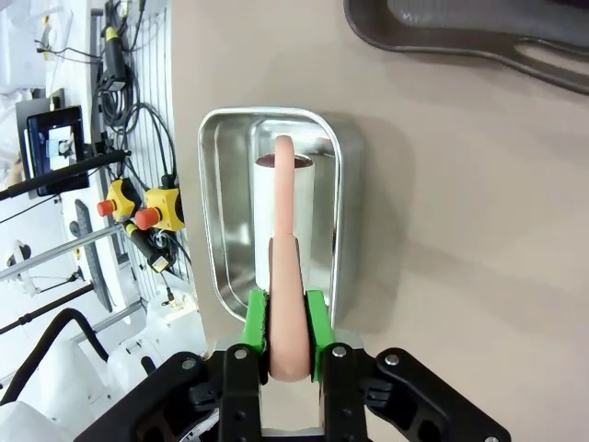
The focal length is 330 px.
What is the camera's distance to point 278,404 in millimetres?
416

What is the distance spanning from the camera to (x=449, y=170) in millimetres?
199

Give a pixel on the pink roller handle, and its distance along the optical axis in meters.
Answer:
(286, 267), 0.151 meters

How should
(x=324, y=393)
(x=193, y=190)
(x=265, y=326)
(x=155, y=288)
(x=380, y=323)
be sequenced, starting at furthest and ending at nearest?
1. (x=155, y=288)
2. (x=193, y=190)
3. (x=380, y=323)
4. (x=265, y=326)
5. (x=324, y=393)

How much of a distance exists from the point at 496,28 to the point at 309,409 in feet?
1.40

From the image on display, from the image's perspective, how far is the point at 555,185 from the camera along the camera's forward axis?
0.518 ft

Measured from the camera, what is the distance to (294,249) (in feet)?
0.54

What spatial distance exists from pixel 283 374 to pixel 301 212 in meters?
0.13

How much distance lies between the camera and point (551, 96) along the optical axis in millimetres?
142

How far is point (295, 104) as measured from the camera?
0.25m

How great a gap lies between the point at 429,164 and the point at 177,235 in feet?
1.99

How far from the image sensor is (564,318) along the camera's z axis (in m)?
0.17

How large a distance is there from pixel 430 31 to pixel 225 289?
0.878ft

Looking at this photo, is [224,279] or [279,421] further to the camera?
[279,421]

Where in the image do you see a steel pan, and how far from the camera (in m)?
[210,184], 0.267 m

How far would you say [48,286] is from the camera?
4.439 feet

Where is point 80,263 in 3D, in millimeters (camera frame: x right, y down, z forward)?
(-929, 155, 1232)

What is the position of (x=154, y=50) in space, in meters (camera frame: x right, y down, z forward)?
(-0.282, -0.355, 0.561)

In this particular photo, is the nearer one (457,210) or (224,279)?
(457,210)
